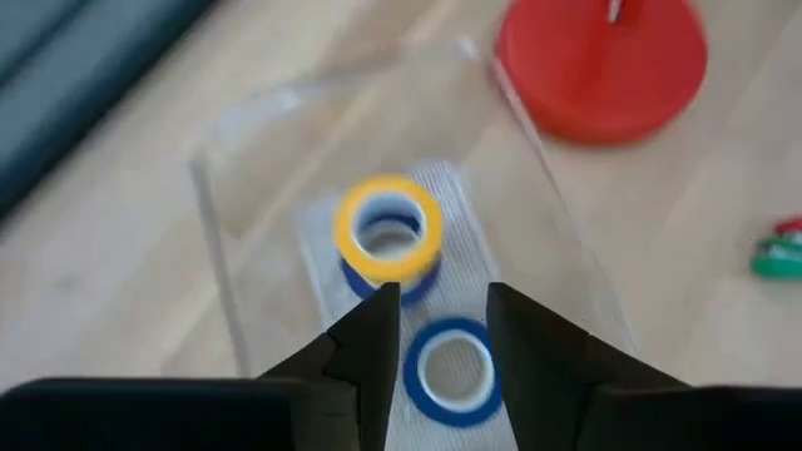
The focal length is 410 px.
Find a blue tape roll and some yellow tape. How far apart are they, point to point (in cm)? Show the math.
Blue tape roll: pixel (453, 419), depth ≈ 24.1 cm
Yellow tape: pixel (399, 269), depth ≈ 22.6 cm
Difference in the image plane ≈ 9.6 cm
Depth difference = 24.1 - 22.6 = 1.5 cm
Total distance = sqrt(difference in the image plane^2 + depth difference^2) = sqrt(9.6^2 + 1.5^2) = 9.7 cm
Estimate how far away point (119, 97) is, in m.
0.318
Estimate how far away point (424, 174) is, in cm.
29.8
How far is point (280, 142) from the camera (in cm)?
30.8
